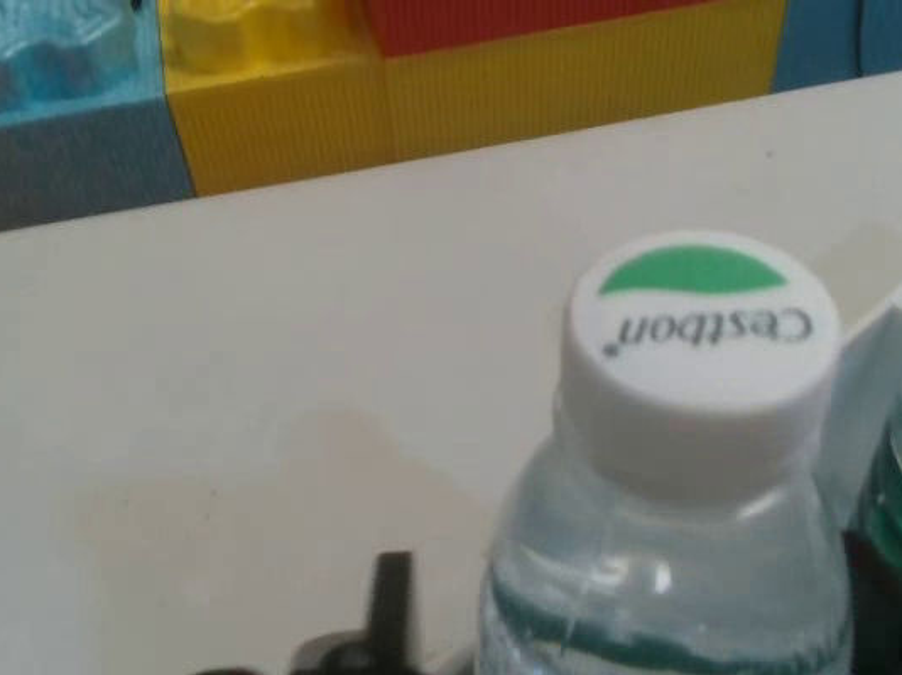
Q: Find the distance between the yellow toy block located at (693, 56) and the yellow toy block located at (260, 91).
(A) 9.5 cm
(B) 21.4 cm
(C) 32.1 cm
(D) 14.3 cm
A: (C) 32.1 cm
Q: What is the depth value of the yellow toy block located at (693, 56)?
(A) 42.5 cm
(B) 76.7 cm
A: (B) 76.7 cm
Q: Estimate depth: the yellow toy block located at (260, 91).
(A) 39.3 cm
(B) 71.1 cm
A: (B) 71.1 cm
